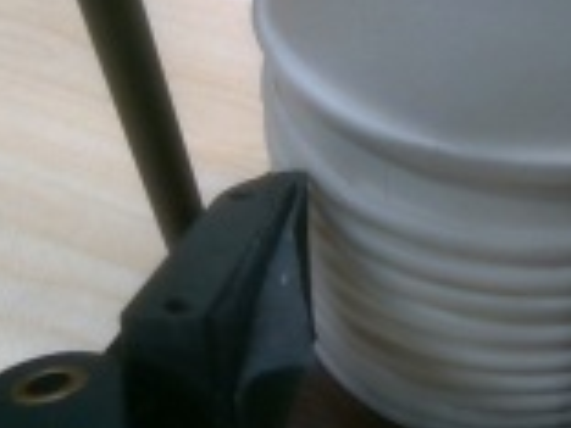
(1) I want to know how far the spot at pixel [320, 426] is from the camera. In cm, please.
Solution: 12.9cm.
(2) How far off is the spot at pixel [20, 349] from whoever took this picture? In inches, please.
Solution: 6.4in.
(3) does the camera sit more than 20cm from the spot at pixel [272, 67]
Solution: No.
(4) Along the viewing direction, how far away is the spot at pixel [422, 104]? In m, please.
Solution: 0.076m.
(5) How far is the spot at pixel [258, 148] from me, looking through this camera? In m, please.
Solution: 0.196m.
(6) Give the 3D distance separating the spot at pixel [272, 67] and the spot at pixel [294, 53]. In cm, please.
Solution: 0.5cm.
